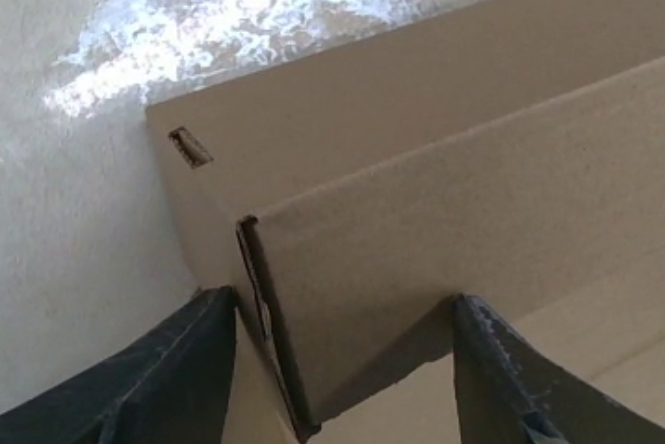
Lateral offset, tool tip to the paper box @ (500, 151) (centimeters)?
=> Right by 3.1 cm.
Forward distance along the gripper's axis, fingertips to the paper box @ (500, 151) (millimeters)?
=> 17 mm.
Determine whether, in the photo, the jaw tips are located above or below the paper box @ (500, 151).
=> Below.
